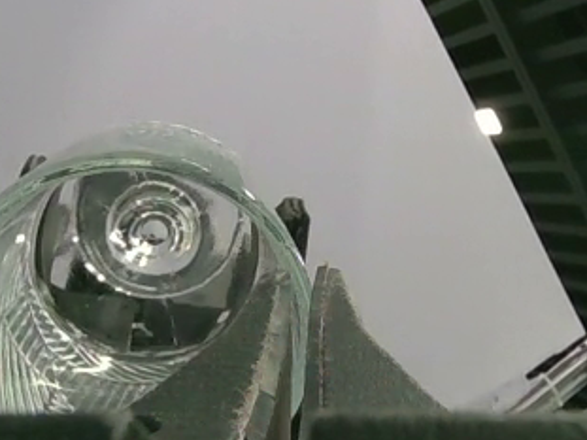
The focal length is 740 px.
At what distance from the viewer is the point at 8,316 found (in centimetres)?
17.2

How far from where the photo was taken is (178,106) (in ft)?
2.618

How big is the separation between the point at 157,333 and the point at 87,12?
656mm

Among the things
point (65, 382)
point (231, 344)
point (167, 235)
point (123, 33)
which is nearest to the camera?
point (231, 344)

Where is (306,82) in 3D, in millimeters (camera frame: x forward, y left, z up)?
(826, -15, 155)

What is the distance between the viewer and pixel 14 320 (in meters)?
0.173

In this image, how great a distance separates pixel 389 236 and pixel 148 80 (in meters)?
0.321

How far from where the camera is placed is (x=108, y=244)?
7.56 inches

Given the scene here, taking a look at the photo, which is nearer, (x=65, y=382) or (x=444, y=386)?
(x=65, y=382)

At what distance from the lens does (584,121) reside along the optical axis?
8.087 ft

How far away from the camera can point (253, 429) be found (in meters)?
0.077

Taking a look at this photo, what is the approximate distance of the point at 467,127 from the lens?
87.2 centimetres

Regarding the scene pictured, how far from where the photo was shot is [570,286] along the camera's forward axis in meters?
3.048

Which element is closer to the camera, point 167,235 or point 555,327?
point 167,235

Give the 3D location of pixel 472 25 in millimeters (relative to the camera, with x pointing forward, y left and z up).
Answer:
(2699, -670, 726)

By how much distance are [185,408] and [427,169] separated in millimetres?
805

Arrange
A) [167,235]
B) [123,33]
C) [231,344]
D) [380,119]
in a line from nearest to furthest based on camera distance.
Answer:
[231,344] → [167,235] → [123,33] → [380,119]

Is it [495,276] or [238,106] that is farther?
[495,276]

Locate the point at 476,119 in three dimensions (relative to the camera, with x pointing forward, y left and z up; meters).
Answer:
(0.875, -0.221, 0.120)

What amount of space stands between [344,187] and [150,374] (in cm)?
67.0

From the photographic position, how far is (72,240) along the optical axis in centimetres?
18.7
